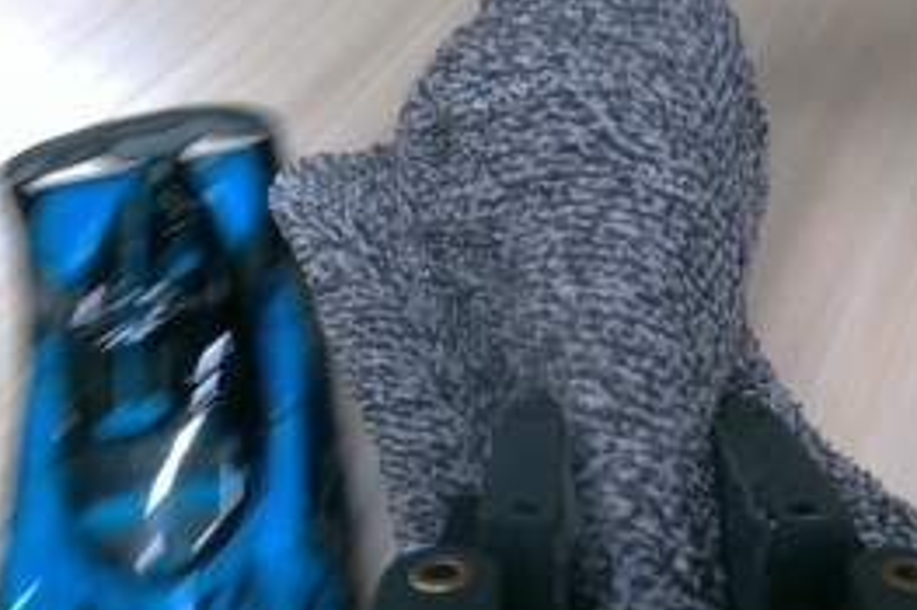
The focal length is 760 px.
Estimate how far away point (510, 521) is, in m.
0.070
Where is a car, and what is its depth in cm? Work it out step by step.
Pixel: (169, 573)
Edge pixels: (23, 422), (330, 409)
Size in the image = √((330 − 23)² + (422 − 409)²) = 307 px
Actual size ≈ 6.4 cm
Distance = focal length × actual size ÷ size in the image = 760 × 6.4 ÷ 307 = 15.8 cm
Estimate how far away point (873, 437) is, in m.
0.187
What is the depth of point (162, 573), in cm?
14.6
